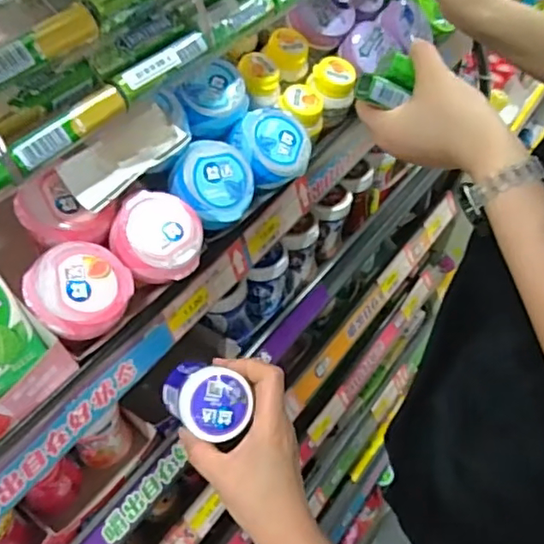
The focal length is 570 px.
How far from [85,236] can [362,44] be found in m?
0.335

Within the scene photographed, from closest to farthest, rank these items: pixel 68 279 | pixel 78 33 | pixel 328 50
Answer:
pixel 78 33 → pixel 68 279 → pixel 328 50

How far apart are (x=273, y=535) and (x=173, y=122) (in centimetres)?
30.8

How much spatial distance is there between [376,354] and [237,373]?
53.6cm

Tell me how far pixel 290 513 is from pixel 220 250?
207 mm

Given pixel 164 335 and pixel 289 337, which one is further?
pixel 289 337

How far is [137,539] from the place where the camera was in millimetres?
583

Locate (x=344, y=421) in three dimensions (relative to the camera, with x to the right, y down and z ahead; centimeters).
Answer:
(12.9, 26.5, 99.5)

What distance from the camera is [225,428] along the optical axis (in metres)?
0.423

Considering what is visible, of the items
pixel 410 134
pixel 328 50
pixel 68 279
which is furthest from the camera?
pixel 328 50

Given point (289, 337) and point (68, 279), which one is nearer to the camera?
point (68, 279)

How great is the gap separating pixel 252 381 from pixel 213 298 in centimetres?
8.5

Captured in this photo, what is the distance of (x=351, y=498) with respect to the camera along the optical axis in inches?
42.22

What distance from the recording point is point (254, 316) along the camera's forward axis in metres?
0.611

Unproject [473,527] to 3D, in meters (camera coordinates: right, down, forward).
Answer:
(0.175, 0.222, 0.482)

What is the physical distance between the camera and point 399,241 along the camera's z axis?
0.862 m

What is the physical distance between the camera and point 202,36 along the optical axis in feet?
1.347

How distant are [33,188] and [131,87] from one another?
0.309 ft

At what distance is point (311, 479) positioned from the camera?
93.5 cm

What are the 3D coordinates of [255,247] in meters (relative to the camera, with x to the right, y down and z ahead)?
(-0.014, -0.022, 0.507)

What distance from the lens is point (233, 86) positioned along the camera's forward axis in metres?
0.469

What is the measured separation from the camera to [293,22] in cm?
55.7

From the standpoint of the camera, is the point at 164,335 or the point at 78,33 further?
the point at 164,335
